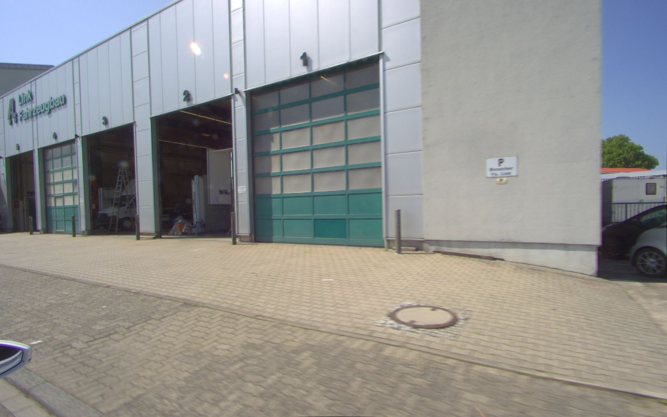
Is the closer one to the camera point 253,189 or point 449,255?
point 449,255

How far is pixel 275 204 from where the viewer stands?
35.4 ft

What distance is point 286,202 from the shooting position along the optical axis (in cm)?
1057

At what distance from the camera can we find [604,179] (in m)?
6.28

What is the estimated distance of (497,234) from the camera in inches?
285

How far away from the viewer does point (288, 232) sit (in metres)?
10.6

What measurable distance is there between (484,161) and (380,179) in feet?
8.36

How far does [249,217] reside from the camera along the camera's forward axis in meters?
11.1

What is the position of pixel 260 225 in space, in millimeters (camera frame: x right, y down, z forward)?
(-2405, 341, 11173)

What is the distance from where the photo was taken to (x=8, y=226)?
22816 millimetres

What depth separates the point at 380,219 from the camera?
893cm

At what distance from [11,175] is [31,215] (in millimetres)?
2977

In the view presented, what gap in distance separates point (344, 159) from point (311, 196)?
150 centimetres

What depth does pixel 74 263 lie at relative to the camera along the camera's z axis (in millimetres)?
8723

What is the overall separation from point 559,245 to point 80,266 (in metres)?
10.7

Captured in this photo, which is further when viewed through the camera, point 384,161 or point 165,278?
point 384,161

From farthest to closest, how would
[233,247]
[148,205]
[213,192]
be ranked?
[213,192], [148,205], [233,247]

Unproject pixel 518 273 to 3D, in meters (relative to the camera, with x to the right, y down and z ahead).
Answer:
(3.41, 1.04, 6.30)

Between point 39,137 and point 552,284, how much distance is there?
2562 centimetres

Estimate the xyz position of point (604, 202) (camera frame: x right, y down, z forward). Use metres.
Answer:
(5.02, -0.23, 6.32)

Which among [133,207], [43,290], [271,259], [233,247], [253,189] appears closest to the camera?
[43,290]

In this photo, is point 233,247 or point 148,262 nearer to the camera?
point 148,262

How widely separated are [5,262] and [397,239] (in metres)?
10.8
